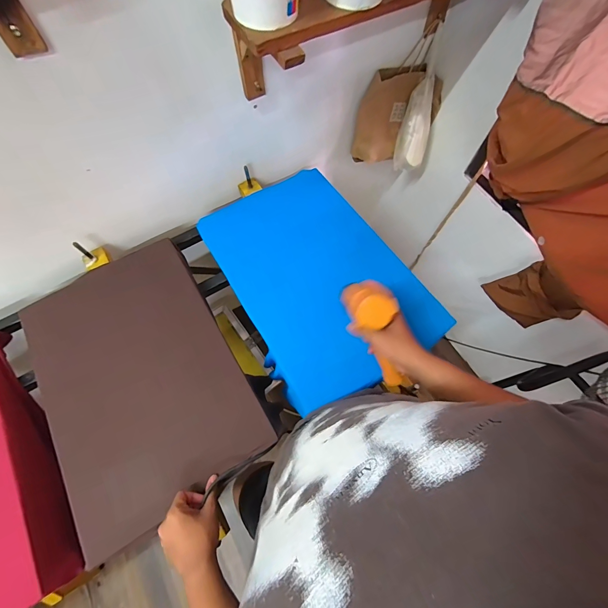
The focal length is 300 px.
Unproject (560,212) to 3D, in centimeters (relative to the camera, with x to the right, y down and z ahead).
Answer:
(68.1, -24.2, 79.6)

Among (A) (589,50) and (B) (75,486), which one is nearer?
(A) (589,50)

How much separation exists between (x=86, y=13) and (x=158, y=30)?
0.124m

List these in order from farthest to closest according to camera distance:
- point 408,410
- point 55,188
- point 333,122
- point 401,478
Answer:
1. point 333,122
2. point 55,188
3. point 408,410
4. point 401,478

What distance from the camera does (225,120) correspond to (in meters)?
0.802

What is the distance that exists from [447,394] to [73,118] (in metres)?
0.973

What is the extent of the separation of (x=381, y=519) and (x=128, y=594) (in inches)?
62.45

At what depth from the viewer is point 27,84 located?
61.2 cm

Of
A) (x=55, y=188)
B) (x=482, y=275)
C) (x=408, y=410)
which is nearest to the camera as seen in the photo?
(x=408, y=410)

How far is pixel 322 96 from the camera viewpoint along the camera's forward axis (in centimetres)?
81.9

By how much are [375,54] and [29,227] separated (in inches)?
40.37

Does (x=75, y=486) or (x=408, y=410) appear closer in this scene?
(x=408, y=410)

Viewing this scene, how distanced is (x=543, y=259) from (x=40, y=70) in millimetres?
1325

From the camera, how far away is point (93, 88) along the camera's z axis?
671 millimetres

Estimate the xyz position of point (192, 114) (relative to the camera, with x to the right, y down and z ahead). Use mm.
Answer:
(-292, -494, 782)

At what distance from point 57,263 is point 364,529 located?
3.474 ft

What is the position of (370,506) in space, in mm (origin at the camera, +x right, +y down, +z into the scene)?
(52, 159, 235)

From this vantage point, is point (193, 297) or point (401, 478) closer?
point (401, 478)

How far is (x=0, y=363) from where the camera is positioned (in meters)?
0.721

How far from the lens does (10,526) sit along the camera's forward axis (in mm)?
726

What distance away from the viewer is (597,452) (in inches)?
7.37

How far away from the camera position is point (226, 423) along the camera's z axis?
0.640 meters

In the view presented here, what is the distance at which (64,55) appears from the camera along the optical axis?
607 millimetres
